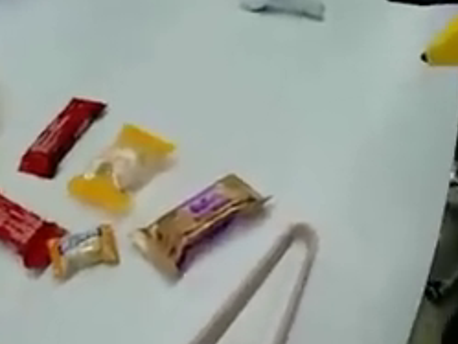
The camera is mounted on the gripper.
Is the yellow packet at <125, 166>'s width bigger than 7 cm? nope
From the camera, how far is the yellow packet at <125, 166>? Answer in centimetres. Approximately 26.3 cm.
